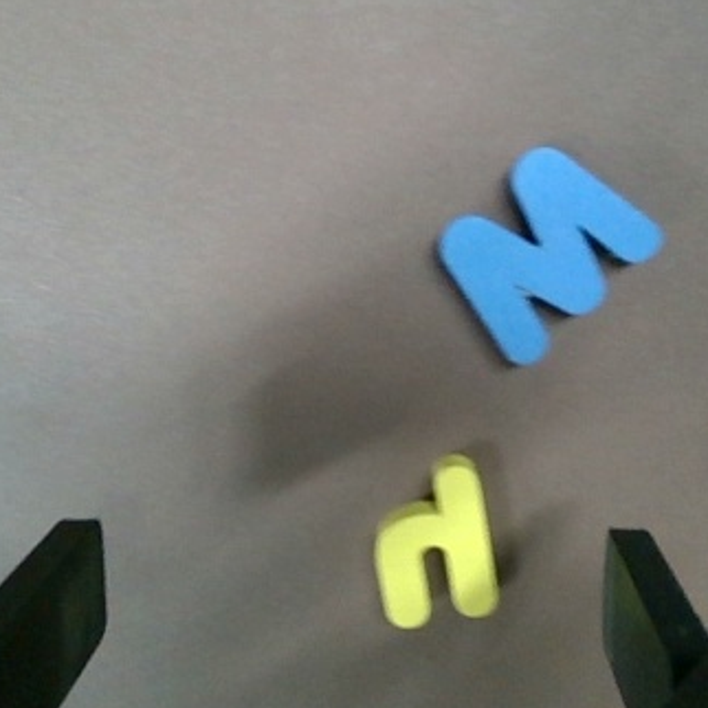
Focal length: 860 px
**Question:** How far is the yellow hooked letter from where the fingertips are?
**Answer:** 1.9 centimetres.

